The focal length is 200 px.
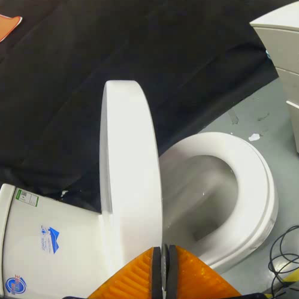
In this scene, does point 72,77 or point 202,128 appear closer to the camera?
point 72,77

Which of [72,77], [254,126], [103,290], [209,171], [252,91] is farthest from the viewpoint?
[252,91]

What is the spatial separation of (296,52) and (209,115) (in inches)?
33.51

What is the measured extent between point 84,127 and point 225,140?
72.1 cm

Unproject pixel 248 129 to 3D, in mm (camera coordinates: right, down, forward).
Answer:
(467, -120, 851)

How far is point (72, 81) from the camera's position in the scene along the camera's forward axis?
29.69 inches

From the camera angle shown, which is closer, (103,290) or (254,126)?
(103,290)

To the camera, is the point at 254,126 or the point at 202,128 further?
the point at 202,128

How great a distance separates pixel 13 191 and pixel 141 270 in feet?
1.67

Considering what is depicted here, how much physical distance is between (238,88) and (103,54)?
2.369ft

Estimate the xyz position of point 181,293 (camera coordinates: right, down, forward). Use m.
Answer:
(0.015, 0.080, 0.070)

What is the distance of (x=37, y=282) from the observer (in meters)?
0.27

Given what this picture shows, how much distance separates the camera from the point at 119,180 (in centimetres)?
13.4

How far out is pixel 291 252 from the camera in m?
0.42

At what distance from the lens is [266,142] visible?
2.442 feet

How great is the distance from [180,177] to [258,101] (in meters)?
0.75

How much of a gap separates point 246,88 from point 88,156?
98.3cm

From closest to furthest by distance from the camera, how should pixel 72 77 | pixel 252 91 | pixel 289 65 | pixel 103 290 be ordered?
pixel 103 290, pixel 289 65, pixel 72 77, pixel 252 91

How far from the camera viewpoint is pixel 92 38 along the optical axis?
0.65m

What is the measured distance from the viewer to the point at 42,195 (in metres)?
1.11

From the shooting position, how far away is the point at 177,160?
48.1cm

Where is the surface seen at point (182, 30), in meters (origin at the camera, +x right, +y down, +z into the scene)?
(0.128, -0.612, 0.704)

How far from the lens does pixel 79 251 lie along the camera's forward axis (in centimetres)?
41.3
